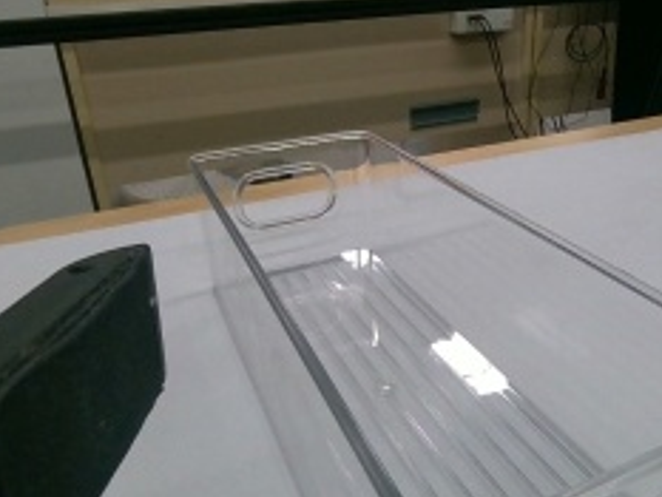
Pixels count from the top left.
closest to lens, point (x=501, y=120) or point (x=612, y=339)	point (x=612, y=339)
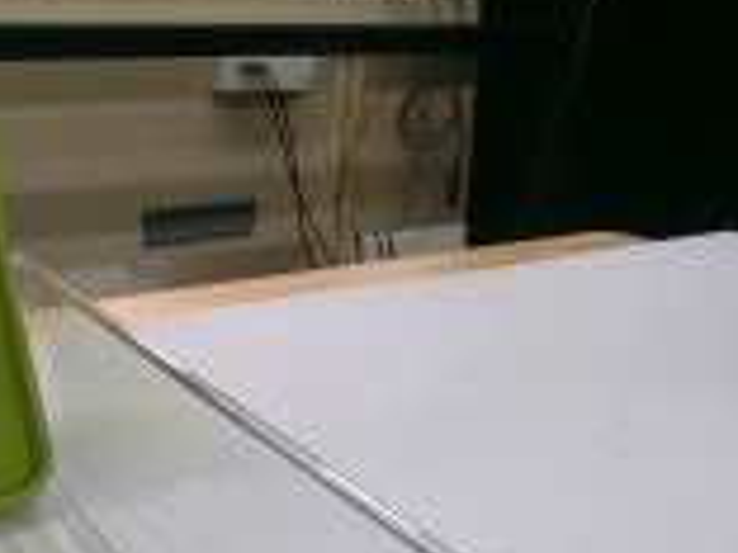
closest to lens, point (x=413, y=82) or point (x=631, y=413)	point (x=631, y=413)
